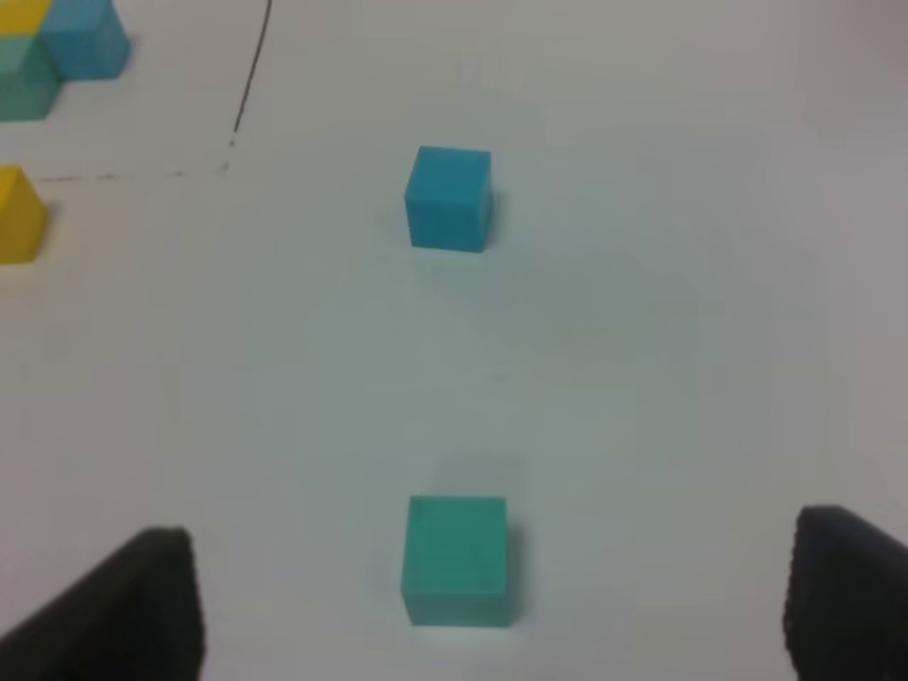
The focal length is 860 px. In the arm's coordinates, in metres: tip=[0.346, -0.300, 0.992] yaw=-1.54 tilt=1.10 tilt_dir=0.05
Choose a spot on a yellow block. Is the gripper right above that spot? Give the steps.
Yellow block: at (23, 213)
Where the gripper would land: below the picture
Gap right in the picture ≈ -0.222 m
Gap up in the picture ≈ 0.290 m
Picture right, in the arm's axes = (cos(yaw), sin(yaw)) = (cos(-1.54), sin(-1.54)) = (0.031, -1.000)
Picture up, in the arm's axes = (-sin(yaw), cos(yaw)) = (1.000, 0.031)
Move = gap right · picture right + gap up · picture up = -0.222 · (0.031, -1.000) + 0.290 · (1.000, 0.031) = (0.283, 0.231) m
New position = tip + move = (0.346, -0.300) + (0.283, 0.231) = (0.629, -0.069) m
Distance to move = √(0.283² + 0.231²) = 0.365 m
Lined up (within 0.02 m)? 0.365 ≥ 0.02, so no
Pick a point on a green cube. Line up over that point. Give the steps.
Green cube: at (456, 554)
Where the gripper would land: below the picture
Gap right in the picture ≈ -0.004 m
Gap up in the picture ≈ 0.090 m
Picture right, in the arm's axes = (cos(yaw), sin(yaw)) = (cos(-1.54), sin(-1.54)) = (0.031, -1.000)
Picture up, in the arm's axes = (-sin(yaw), cos(yaw)) = (1.000, 0.031)
Move = gap right · picture right + gap up · picture up = -0.004 · (0.031, -1.000) + 0.090 · (1.000, 0.031) = (0.090, 0.007) m
New position = tip + move = (0.346, -0.300) + (0.090, 0.007) = (0.436, -0.293) m
Distance to move = √(0.090² + 0.007²) = 0.090 m
Lined up already (within 0.02 m)? 0.090 ≥ 0.02, so no
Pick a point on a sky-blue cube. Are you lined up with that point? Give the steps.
Sky-blue cube: at (449, 190)
Where the gripper would land: below the picture
Gap right in the picture ≈ -0.003 m
Gap up in the picture ≈ 0.280 m
Picture right, in the arm's axes = (cos(yaw), sin(yaw)) = (cos(-1.54), sin(-1.54)) = (0.031, -1.000)
Picture up, in the arm's axes = (-sin(yaw), cos(yaw)) = (1.000, 0.031)
Move = gap right · picture right + gap up · picture up = -0.003 · (0.031, -1.000) + 0.280 · (1.000, 0.031) = (0.280, 0.012) m
New position = tip + move = (0.346, -0.300) + (0.280, 0.012) = (0.626, -0.288) m
Distance to move = √(0.280² + 0.012²) = 0.280 m
Lined up (within 0.02 m)? 0.280 ≥ 0.02, so no
